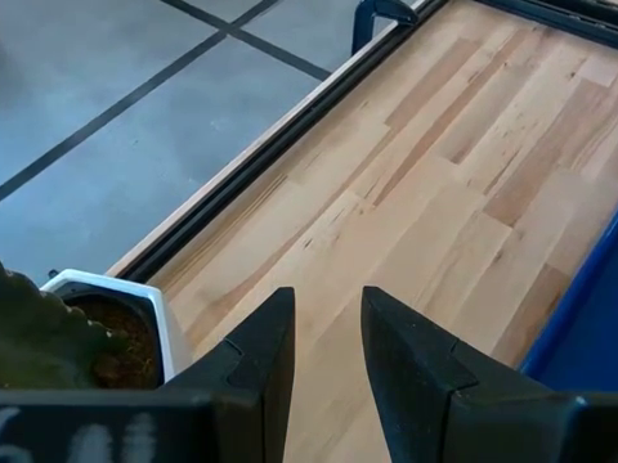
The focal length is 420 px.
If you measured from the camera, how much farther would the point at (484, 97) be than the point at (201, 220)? ~10.1 cm
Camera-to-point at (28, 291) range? ~18.5 cm
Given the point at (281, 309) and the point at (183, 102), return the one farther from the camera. the point at (183, 102)
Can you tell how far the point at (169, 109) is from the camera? ~183.9 cm
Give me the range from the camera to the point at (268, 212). ~49.3 cm
